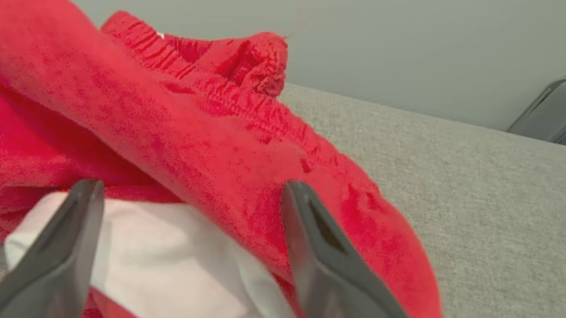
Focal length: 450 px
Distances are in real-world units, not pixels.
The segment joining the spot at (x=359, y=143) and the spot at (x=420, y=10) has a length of 308 millimeters.
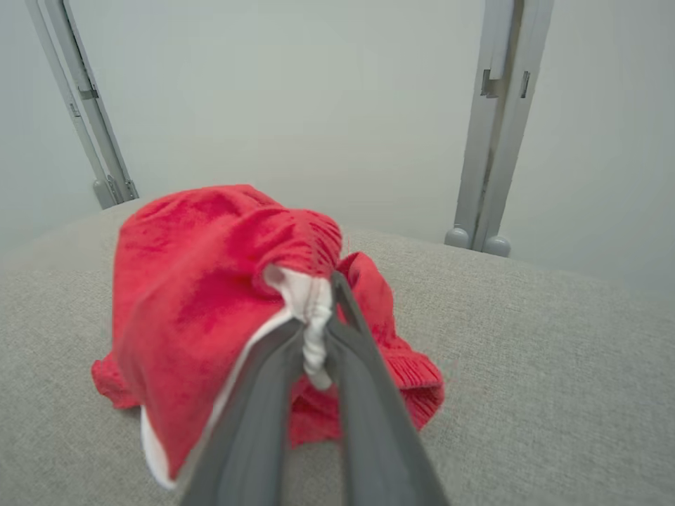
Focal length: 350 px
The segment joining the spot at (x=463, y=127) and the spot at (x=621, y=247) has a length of 299 millimeters.
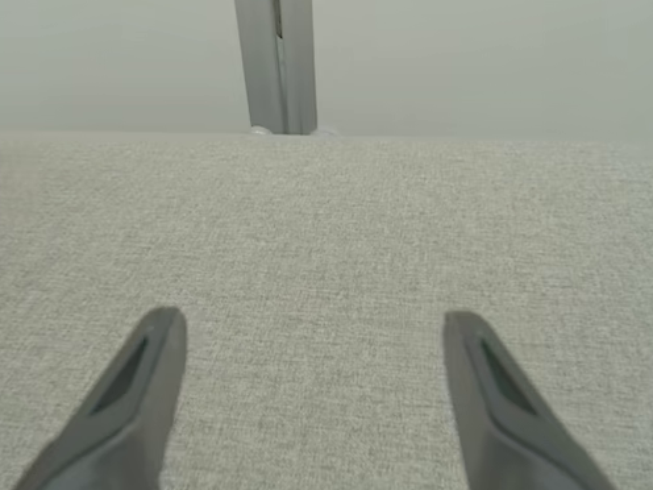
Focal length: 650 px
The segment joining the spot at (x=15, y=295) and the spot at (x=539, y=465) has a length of 239 millimeters.
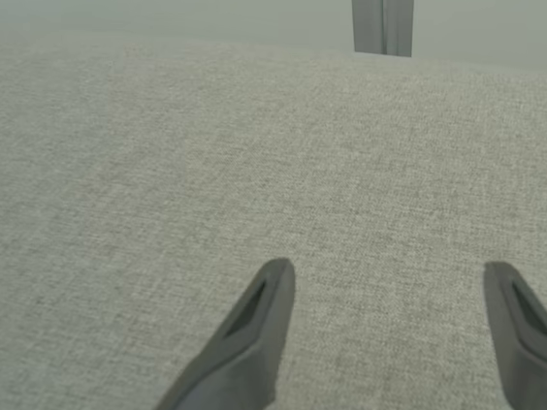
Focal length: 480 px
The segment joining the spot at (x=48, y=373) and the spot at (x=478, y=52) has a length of 562 millimeters.
